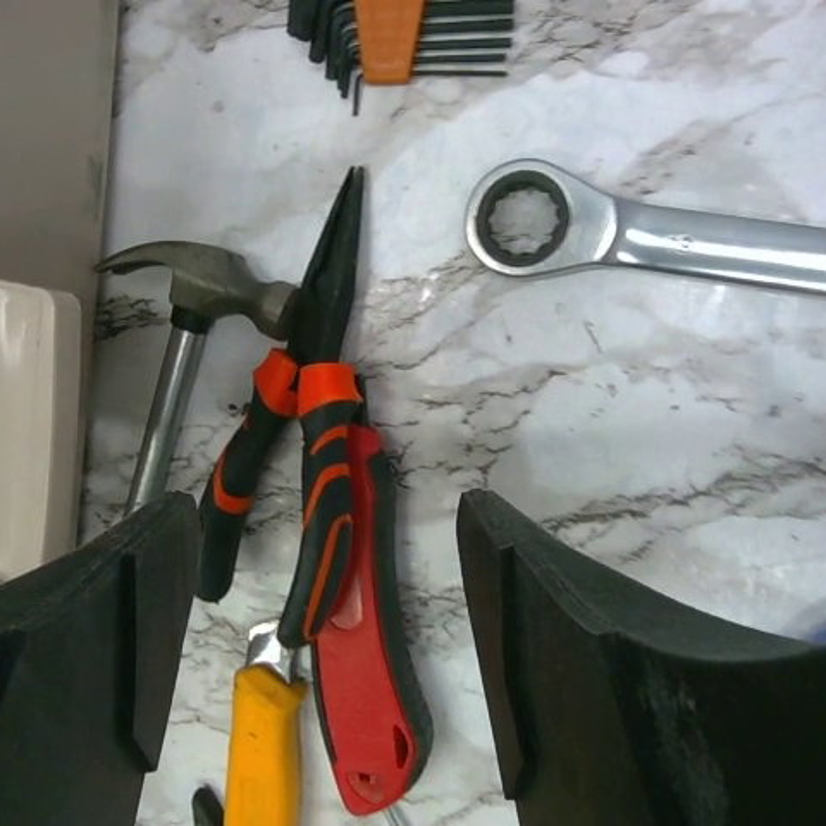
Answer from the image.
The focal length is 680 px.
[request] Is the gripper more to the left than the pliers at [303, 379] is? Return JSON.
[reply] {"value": false}
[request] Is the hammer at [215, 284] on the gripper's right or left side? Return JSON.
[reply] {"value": "left"}
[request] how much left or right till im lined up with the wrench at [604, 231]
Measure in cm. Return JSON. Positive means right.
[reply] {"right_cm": 8.2}
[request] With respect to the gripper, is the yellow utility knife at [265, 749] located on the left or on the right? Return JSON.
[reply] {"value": "left"}
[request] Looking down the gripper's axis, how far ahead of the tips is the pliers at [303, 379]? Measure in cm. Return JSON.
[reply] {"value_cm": 7.4}
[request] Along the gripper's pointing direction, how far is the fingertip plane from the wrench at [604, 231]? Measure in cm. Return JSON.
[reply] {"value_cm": 9.1}
